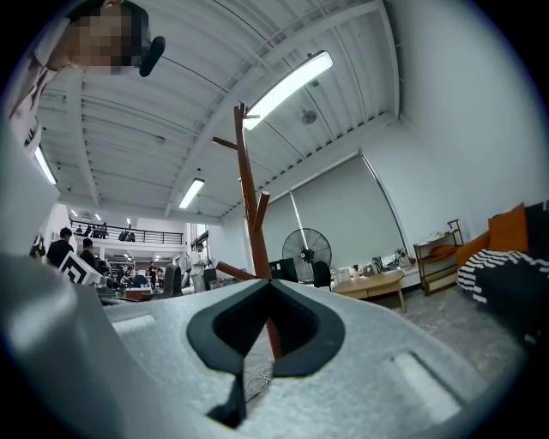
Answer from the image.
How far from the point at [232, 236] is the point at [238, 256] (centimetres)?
69

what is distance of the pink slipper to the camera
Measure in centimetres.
pink slipper not found

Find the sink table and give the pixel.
no sink table visible

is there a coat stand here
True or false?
true

